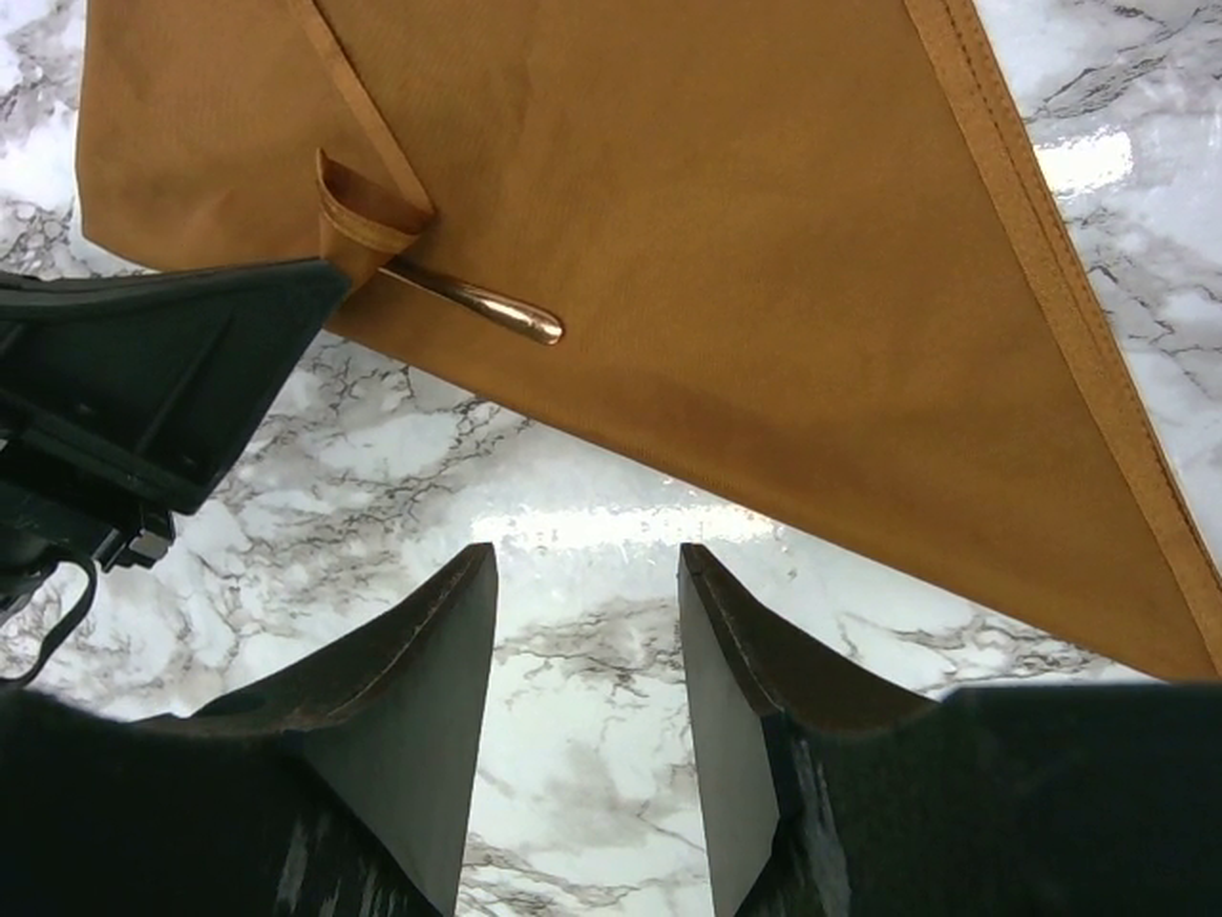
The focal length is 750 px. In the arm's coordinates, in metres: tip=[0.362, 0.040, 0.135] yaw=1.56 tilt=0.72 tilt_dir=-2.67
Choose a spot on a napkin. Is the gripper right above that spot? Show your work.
Napkin: at (764, 249)
Going straight down, the gripper lands at: (729, 440)
Gap right in the picture ≈ 0.010 m
Gap up in the picture ≈ 0.062 m
Picture right, in the arm's axes = (cos(yaw), sin(yaw)) = (cos(1.56), sin(1.56)) = (0.011, 1.000)
Picture up, in the arm's axes = (-sin(yaw), cos(yaw)) = (-1.000, 0.011)
Move = gap right * picture right + gap up * picture up = 0.010 * (0.011, 1.000) + 0.062 * (-1.000, 0.011) = (-0.062, 0.011) m
Target = tip + move = (0.362, 0.040) + (-0.062, 0.011) = (0.300, 0.051) m
Distance to move = sqrt((-0.062)^2 + 0.011^2) = 0.063 m
Lined up (within 0.02 m)? 0.063 >= 0.02, so no
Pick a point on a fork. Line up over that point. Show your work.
Fork: at (482, 304)
Going straight down, the gripper lands at: (729, 440)
Gap right in the picture ≈ -0.092 m
Gap up in the picture ≈ 0.045 m
Picture right, in the arm's axes = (cos(yaw), sin(yaw)) = (cos(1.56), sin(1.56)) = (0.011, 1.000)
Picture up, in the arm's axes = (-sin(yaw), cos(yaw)) = (-1.000, 0.011)
Move = gap right * picture right + gap up * picture up = -0.092 * (0.011, 1.000) + 0.045 * (-1.000, 0.011) = (-0.046, -0.092) m
Target = tip + move = (0.362, 0.040) + (-0.046, -0.092) = (0.316, -0.052) m
Distance to move = sqrt((-0.046)^2 + (-0.092)^2) = 0.103 m
Lined up to begin with (within 0.02 m)? 0.103 >= 0.02, so no
